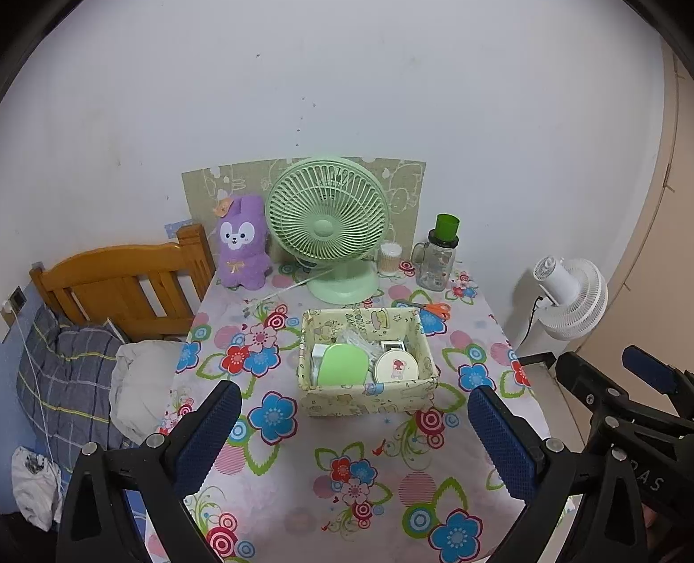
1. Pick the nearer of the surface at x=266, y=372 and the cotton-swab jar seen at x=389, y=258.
the surface at x=266, y=372
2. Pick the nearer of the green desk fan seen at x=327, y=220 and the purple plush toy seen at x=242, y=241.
the green desk fan
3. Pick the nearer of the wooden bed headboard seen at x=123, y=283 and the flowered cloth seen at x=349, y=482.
the flowered cloth
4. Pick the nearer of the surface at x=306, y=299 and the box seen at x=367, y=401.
the box seen at x=367, y=401
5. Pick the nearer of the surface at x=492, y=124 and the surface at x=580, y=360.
the surface at x=580, y=360
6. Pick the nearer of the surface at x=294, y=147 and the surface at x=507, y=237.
the surface at x=294, y=147
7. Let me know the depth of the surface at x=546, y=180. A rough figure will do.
around 63 centimetres
